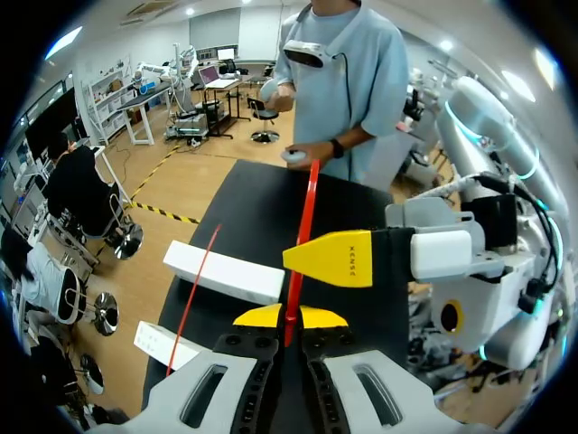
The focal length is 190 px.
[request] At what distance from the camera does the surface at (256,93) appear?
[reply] Its depth is about 3374 millimetres.
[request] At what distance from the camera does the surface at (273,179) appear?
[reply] Its depth is about 713 millimetres.
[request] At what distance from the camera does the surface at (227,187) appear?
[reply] Its depth is about 664 millimetres.
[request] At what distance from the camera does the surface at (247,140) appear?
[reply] Its depth is about 2285 millimetres.
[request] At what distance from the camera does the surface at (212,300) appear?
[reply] Its depth is about 431 millimetres.
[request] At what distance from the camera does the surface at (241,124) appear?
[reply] Its depth is about 2561 millimetres.
